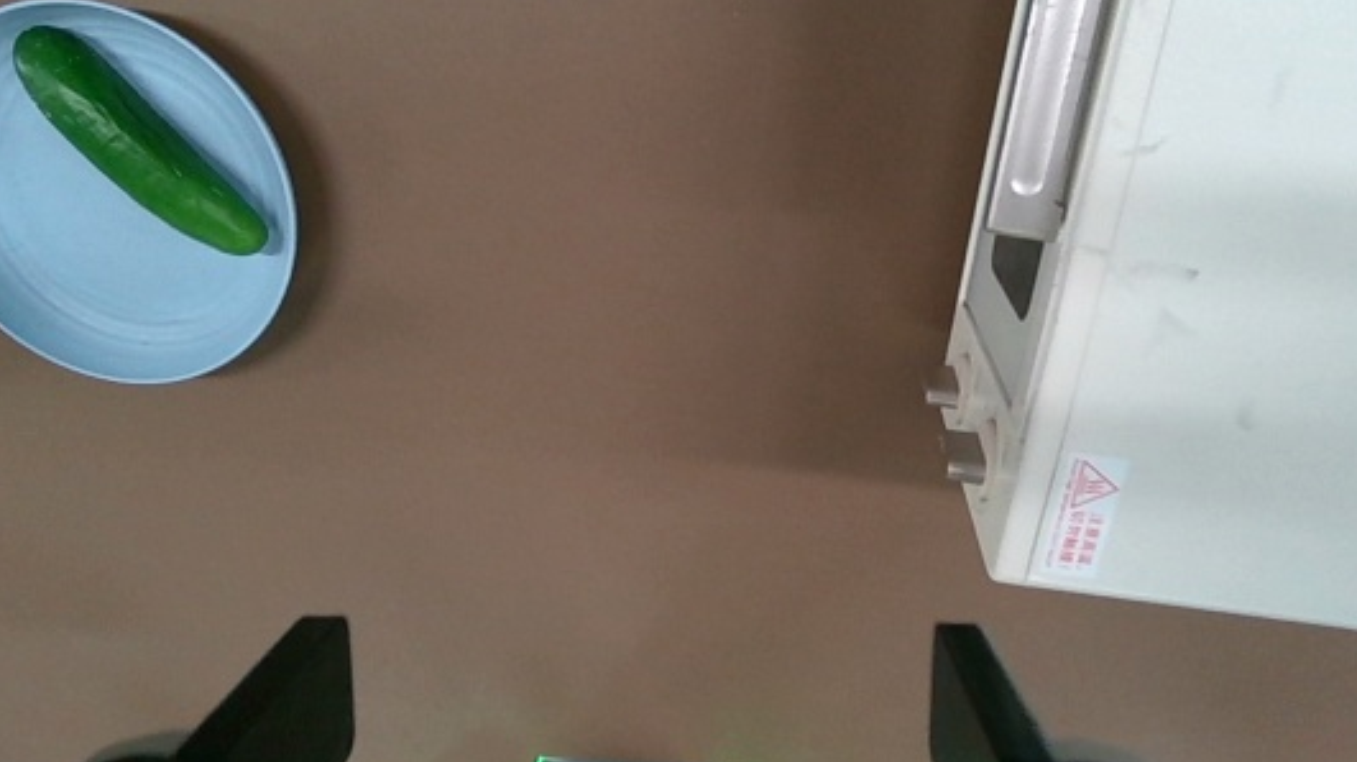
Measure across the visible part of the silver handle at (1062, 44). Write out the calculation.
Real size ≈ 2.5 cm
Edges: (1024, 36), (1093, 52)
Size in pixels = √((1093 − 1024)² + (52 − 36)²) = 71 px
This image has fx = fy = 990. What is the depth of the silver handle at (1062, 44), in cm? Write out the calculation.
Depth = focal length × real size ÷ size in pixels = 990 × 2.5 ÷ 71 = 34.9 cm
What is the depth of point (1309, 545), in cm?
38.5
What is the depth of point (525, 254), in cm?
58.3
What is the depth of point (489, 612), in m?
0.67
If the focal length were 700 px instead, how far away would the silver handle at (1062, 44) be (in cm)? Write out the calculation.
Depth = focal length × real size ÷ size in pixels = 700 × 2.5 ÷ 71 = 24.6 cm
